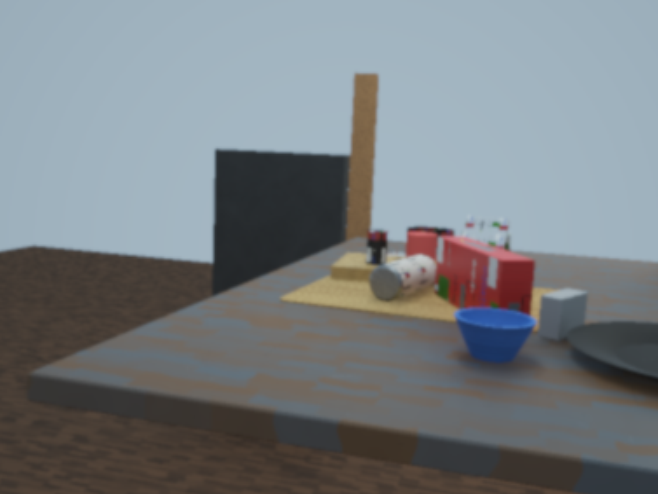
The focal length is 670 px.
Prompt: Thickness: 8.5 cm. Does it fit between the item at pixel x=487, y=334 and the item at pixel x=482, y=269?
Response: nope

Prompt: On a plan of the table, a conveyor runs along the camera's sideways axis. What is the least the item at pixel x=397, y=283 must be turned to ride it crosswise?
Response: 31°

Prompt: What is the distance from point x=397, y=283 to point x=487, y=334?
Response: 26.9 cm

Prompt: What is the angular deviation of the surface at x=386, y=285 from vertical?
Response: 0°

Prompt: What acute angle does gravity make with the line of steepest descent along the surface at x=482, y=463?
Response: 0°

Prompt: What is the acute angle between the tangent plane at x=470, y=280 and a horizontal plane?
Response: 90°

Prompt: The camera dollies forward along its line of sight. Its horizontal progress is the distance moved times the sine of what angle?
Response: 82°

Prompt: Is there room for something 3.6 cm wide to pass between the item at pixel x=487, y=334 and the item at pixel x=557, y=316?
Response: yep

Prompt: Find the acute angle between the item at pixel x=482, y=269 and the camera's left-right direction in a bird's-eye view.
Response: 79°

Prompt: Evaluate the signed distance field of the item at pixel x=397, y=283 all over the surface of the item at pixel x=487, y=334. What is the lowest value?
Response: 19.3 cm

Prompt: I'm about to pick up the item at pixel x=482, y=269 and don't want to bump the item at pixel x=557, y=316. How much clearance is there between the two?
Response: 1.5 cm

